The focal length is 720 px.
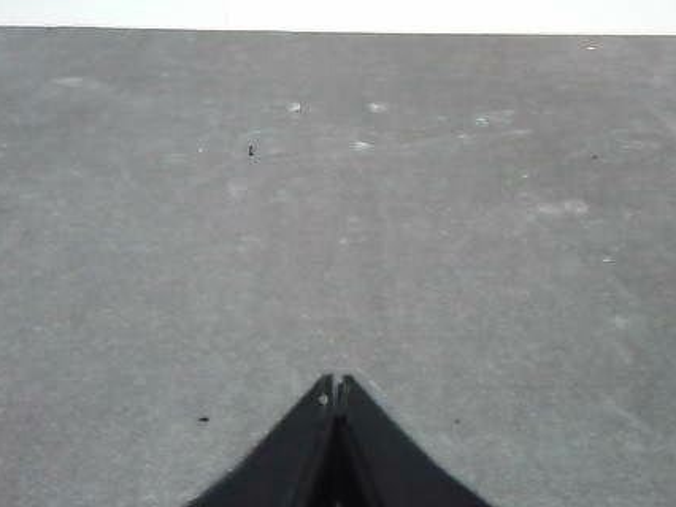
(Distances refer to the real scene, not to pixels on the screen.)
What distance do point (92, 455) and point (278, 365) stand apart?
0.081 m

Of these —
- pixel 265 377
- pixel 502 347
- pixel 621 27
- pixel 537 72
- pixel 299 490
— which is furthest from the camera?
pixel 621 27

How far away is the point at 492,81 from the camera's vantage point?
60.1 cm

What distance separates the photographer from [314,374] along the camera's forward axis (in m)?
0.302

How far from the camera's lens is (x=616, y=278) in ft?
1.204

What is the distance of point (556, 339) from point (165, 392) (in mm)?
172

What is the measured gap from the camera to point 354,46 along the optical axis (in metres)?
0.669

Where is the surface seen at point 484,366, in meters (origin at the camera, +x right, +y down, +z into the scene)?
(0.063, 0.049, 0.309)

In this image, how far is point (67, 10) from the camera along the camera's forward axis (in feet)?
2.258

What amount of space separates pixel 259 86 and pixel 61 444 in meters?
0.377

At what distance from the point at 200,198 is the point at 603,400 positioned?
248 mm

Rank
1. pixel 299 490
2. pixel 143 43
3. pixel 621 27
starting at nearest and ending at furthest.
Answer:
pixel 299 490 → pixel 143 43 → pixel 621 27

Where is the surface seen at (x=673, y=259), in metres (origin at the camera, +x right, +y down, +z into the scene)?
(0.177, 0.003, 0.382)

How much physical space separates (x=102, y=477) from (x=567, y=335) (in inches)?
8.09

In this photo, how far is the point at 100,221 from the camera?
1.316 feet

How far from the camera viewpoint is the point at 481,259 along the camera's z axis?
37.8 centimetres

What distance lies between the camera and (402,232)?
1.311 ft

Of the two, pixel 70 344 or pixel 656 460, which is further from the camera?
pixel 70 344

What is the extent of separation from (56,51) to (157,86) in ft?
0.422

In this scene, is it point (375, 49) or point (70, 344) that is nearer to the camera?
point (70, 344)

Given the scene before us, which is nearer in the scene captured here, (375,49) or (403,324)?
(403,324)

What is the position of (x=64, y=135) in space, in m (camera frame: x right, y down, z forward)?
(-0.186, -0.081, 0.492)

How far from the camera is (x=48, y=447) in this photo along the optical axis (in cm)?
26.6
